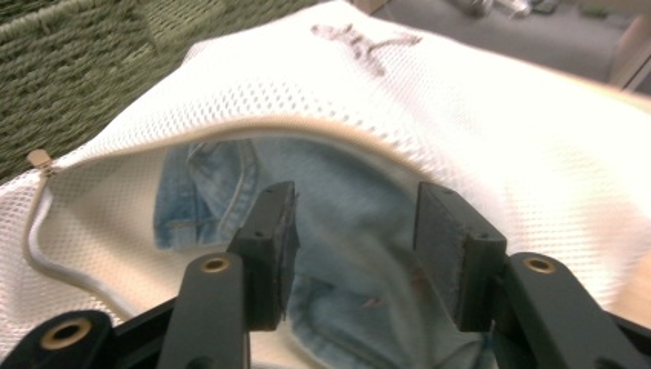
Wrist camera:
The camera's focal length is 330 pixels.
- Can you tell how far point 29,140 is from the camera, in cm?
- That's 21.7cm.
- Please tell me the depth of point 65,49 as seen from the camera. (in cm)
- Depth: 21.2cm.
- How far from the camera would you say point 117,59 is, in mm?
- I'd say 242mm.
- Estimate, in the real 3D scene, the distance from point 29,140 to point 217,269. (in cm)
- They're about 23.2cm apart.
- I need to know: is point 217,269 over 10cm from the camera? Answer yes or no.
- no
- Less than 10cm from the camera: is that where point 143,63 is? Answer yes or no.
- no
